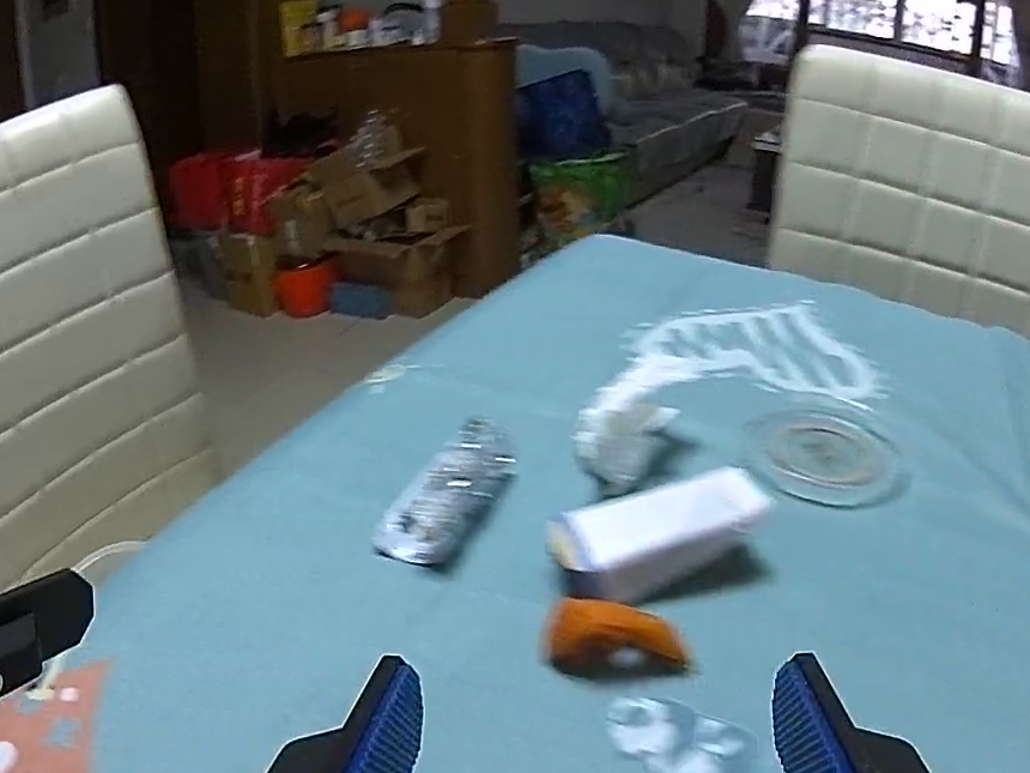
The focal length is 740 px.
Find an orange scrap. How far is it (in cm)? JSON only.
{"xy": [611, 636], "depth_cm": 24.9}
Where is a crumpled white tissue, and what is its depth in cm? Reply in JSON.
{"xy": [625, 424], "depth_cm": 32.0}
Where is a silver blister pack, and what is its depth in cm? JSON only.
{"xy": [449, 493], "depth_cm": 30.2}
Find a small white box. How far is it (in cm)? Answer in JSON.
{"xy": [659, 535], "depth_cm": 28.0}
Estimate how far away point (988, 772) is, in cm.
22.2
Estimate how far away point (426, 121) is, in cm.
205.9
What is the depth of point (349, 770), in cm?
8.6
